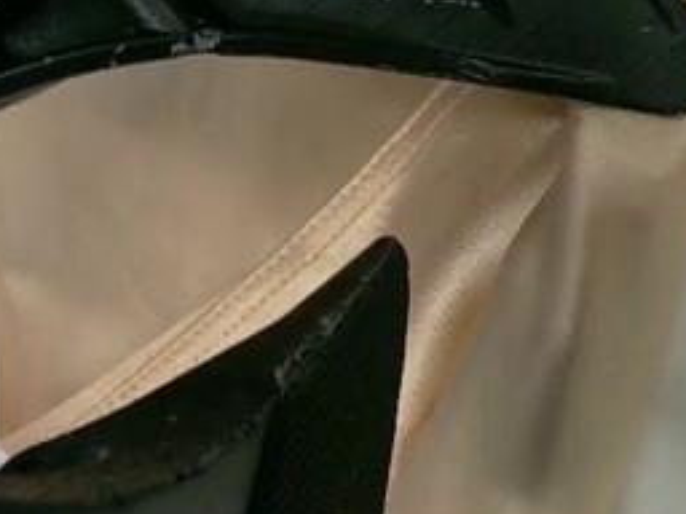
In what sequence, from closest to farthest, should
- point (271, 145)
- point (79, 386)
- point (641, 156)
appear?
point (641, 156) → point (271, 145) → point (79, 386)

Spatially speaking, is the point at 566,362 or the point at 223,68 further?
the point at 223,68

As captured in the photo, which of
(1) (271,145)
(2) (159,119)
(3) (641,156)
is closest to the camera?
(3) (641,156)

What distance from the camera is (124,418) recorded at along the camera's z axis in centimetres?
9.4

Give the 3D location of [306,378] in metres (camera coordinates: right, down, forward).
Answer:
(-0.003, 0.011, 0.100)

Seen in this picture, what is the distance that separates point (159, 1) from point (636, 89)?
72mm

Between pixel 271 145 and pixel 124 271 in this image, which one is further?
pixel 124 271

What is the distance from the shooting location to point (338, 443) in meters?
0.108

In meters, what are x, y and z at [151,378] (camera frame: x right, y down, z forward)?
(-0.044, 0.028, 0.271)

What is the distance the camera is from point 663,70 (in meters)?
0.156

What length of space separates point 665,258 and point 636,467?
3.9cm

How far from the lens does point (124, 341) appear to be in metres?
0.278

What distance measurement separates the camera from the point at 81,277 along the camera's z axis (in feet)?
0.941

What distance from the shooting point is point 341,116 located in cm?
23.0

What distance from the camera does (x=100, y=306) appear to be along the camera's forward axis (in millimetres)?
283

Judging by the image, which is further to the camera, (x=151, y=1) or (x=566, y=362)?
(x=566, y=362)

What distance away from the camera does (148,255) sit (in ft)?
0.887

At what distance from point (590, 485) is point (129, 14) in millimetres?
114

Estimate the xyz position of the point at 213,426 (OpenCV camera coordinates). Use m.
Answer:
(-0.010, 0.013, 0.090)

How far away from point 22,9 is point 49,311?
15.2 centimetres

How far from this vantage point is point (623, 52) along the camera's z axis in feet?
0.510

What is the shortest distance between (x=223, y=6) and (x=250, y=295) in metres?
0.102

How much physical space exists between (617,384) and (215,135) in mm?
114
